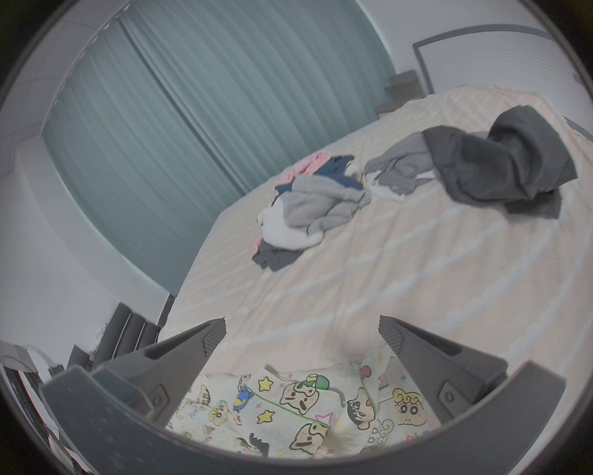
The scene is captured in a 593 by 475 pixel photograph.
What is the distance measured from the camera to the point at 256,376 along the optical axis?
193mm

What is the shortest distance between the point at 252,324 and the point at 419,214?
0.38 m

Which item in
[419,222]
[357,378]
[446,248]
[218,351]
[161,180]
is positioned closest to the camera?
[357,378]

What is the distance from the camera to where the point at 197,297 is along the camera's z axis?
499 mm

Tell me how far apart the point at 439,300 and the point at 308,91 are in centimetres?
141.7

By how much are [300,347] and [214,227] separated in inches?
40.65

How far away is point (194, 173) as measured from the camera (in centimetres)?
114.3

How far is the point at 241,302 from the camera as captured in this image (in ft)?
1.17

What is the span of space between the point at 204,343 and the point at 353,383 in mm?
183

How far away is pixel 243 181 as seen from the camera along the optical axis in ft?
4.06

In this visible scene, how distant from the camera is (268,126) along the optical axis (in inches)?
42.06

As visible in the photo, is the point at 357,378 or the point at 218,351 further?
the point at 218,351

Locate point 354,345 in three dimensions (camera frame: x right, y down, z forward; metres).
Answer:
(0.074, 0.140, 0.181)

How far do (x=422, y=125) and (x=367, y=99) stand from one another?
2.876ft

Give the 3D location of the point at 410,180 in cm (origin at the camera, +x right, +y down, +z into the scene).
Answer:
(25.3, -12.6, 30.7)

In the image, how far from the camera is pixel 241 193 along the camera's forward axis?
1.30 metres

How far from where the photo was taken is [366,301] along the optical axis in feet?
0.71

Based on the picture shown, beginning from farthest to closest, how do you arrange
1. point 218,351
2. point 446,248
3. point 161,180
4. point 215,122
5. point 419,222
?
point 161,180, point 215,122, point 218,351, point 419,222, point 446,248

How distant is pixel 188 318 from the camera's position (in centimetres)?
43.6

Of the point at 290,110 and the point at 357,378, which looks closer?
the point at 357,378

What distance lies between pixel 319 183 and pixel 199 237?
4.882 ft

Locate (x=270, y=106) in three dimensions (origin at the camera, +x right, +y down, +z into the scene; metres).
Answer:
(-0.191, -0.949, 0.990)

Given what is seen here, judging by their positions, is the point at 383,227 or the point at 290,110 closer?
the point at 383,227
